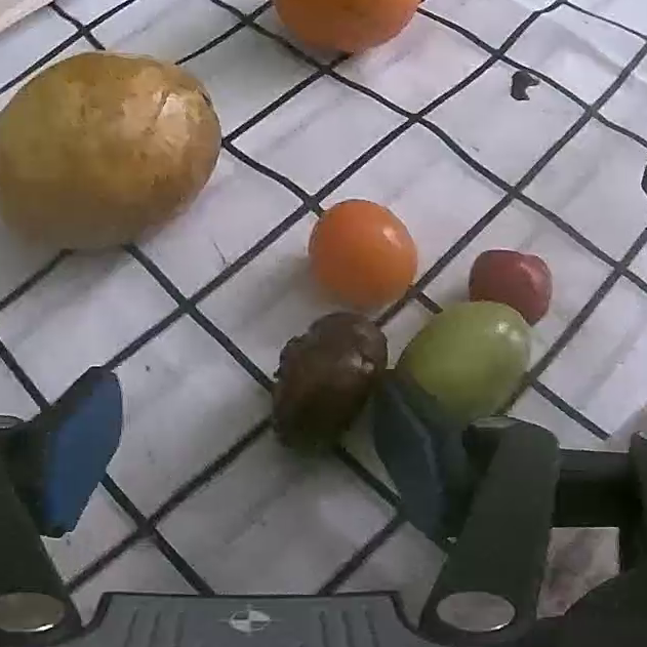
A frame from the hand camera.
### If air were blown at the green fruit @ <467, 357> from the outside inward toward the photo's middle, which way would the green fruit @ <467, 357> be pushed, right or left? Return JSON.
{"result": "left"}

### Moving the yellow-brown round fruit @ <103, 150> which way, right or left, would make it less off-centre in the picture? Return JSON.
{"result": "right"}

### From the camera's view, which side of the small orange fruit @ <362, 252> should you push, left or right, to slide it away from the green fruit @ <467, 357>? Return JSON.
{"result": "right"}

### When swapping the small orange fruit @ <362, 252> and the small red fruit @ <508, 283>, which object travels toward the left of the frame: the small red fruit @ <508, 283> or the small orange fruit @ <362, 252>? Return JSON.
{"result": "the small red fruit"}

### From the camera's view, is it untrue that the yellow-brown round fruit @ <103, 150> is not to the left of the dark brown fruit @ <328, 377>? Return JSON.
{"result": "yes"}

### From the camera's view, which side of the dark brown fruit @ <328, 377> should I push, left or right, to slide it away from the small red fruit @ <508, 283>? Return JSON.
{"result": "right"}

